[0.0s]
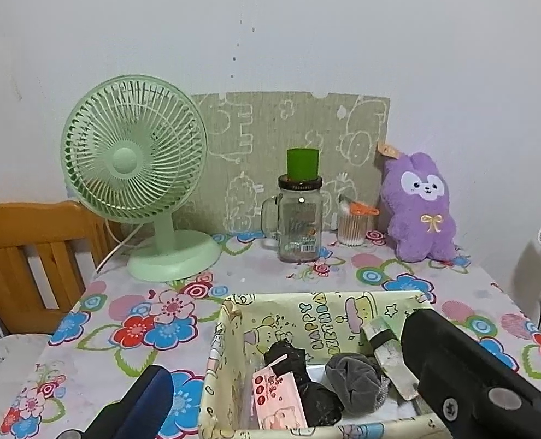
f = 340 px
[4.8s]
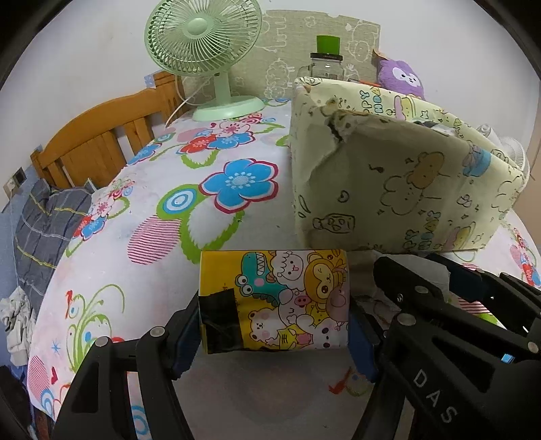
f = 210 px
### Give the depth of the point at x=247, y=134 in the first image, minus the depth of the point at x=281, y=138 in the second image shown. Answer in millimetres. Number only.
355

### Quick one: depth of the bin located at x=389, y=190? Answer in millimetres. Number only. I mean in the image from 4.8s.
92

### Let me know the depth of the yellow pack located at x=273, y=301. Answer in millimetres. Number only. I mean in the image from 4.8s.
95

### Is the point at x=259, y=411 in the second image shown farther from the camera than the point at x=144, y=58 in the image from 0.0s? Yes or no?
No.

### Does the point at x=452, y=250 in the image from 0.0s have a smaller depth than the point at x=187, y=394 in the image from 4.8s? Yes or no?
No.

